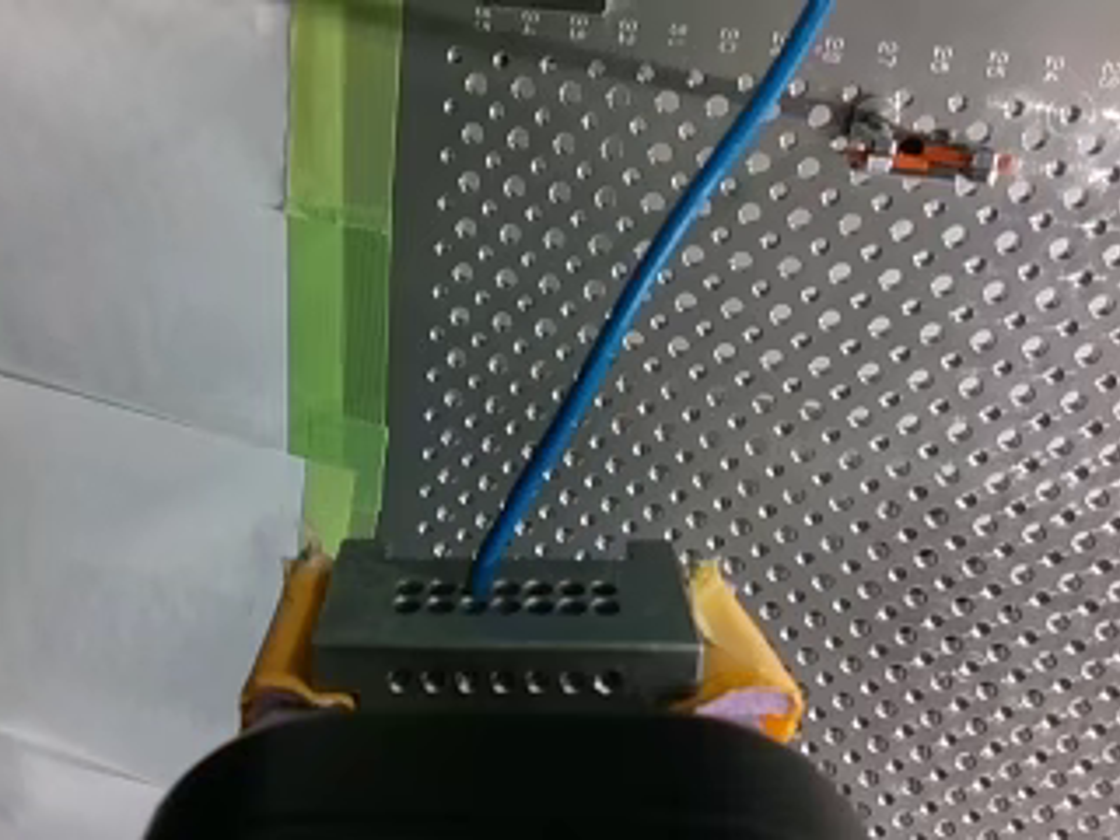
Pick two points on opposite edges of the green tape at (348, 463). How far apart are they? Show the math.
Actual span ≈ 4.7 cm
Opposite edges: (289, 272), (387, 275)
Span in pixels = √((387 - 289)² + (275 - 272)²) = 98 px
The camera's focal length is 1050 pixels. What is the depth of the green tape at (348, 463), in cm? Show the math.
Depth = focal length · actual span / span in pixels = 1050 · 4.7 / 98 = 50.4 cm
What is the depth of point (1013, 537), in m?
0.458
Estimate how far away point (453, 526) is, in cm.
52.0
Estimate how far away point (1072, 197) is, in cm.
41.1
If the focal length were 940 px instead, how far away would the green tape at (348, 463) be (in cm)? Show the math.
Depth = focal length · actual span / span in pixels = 940 · 4.7 / 98 = 45.1 cm
